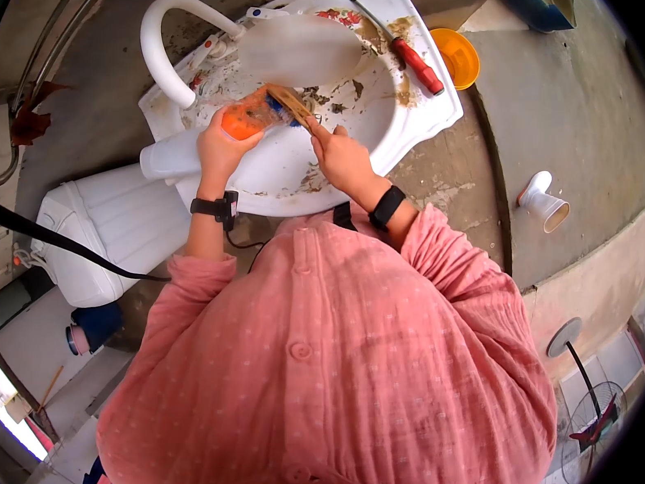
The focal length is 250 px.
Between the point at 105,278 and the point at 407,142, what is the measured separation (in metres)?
0.904

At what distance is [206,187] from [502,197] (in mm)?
1317

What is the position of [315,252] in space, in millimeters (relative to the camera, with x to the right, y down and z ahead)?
(-8, 12, 278)

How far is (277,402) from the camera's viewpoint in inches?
5.65

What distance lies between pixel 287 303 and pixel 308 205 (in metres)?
0.298

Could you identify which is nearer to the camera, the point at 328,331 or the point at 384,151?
the point at 328,331

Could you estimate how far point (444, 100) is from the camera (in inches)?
14.04

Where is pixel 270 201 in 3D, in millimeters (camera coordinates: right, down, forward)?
(-101, -79, 486)

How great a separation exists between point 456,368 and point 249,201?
45.1cm

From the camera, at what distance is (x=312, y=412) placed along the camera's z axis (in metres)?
0.135

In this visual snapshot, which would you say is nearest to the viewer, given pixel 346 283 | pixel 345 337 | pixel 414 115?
pixel 345 337

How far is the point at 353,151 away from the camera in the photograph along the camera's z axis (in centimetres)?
34.2

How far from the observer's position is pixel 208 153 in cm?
32.8

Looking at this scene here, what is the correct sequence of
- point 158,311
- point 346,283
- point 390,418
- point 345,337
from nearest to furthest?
1. point 390,418
2. point 345,337
3. point 346,283
4. point 158,311

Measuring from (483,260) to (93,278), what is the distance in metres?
1.014

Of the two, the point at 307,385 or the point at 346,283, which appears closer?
the point at 307,385

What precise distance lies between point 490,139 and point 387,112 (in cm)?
91.6

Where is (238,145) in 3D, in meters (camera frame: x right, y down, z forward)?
(-0.126, -0.145, 0.346)

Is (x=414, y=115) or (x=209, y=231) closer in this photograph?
(x=209, y=231)

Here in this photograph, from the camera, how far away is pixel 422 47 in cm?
31.8

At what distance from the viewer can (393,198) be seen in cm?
31.9

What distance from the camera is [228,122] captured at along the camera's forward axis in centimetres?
32.8

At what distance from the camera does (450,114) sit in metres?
0.366
